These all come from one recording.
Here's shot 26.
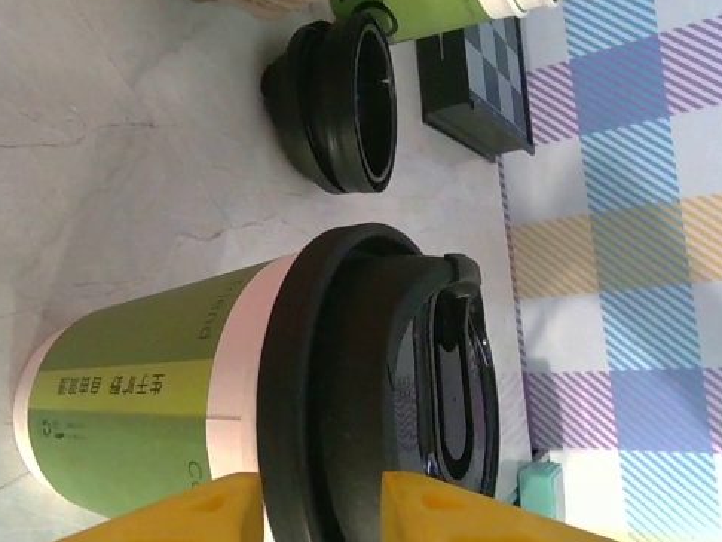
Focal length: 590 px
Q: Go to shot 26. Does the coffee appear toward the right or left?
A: Left.
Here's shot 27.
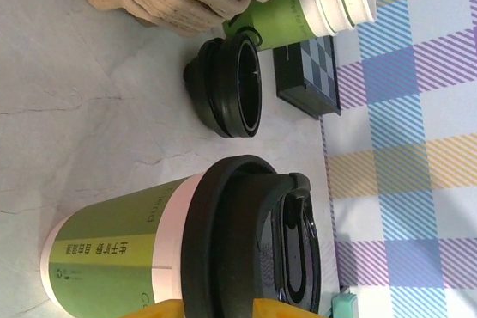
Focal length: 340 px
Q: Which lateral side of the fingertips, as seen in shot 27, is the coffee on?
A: Left.
